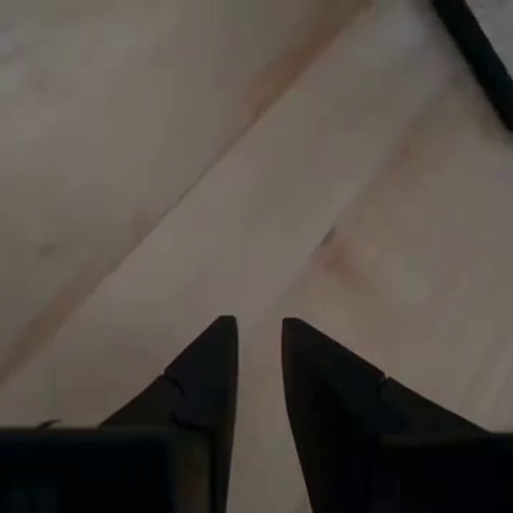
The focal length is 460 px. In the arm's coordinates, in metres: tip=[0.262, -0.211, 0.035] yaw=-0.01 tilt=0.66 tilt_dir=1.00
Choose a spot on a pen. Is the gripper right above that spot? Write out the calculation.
Pen: pixel (485, 64)
Going straight down, the gripper lands at: (202, 345)
Gap right in the image ≈ 0.128 m
Gap up in the image ≈ 0.123 m
Image right, in the arm's axes = (cos(yaw), sin(yaw)) = (cos(-0.01), sin(-0.01)) = (1.000, -0.010)
Image up, in the arm's axes = (-sin(yaw), cos(yaw)) = (0.010, 1.000)
Move = gap right · image right + gap up · image up = 0.128 · (1.000, -0.010) + 0.123 · (0.010, 1.000) = (0.129, 0.122) m
Target = tip + move = (0.262, -0.211) + (0.129, 0.122) = (0.391, -0.089) m
Distance to move = √(0.129² + 0.122²) = 0.178 m
Lined up (within 0.02 m)? 0.178 ≥ 0.02, so no
